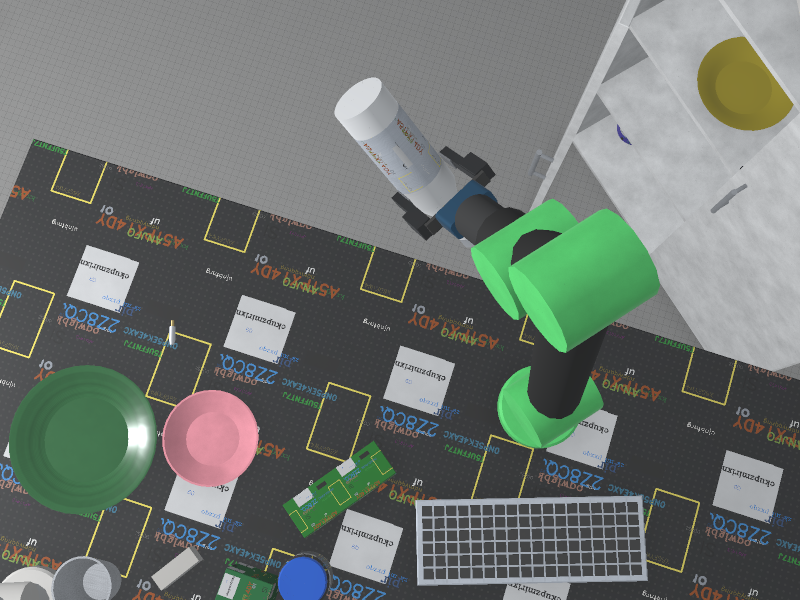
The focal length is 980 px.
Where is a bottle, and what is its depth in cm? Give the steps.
Location: (397, 146)
Endpoints: (376, 164), (418, 130)
Size in pixels = sqrt((418 - 376)^2 + (164 - 130)^2) = 54 px
Real size: about 7.3 cm
Distance = focal length * real size / size in pixels = 980 * 7.3 / 54 = 132.5 cm
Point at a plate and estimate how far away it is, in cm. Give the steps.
Location: (210, 438)
Endpoints: (210, 390), (210, 486)
Size in pixels = 486 - 390 = 96 px
Real size: about 15.1 cm
Distance = focal length * real size / size in pixels = 980 * 15.1 / 96 = 154.1 cm
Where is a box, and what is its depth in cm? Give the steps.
Location: (339, 489)
Endpoints: (294, 521), (385, 457)
Size in pixels = sqrt((385 - 294)^2 + (521 - 457)^2) = 111 px
Real size: about 16.5 cm
Distance = focal length * real size / size in pixels = 980 * 16.5 / 111 = 145.7 cm
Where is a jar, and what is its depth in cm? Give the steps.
Location: (305, 577)
Endpoints: (278, 575), (332, 575)
Size in pixels = 332 - 278 = 54 px
Real size: about 8.0 cm
Distance = focal length * real size / size in pixels = 980 * 8.0 / 54 = 145.2 cm
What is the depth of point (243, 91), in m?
2.55
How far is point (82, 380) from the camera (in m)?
1.58
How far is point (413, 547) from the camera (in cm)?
154.8
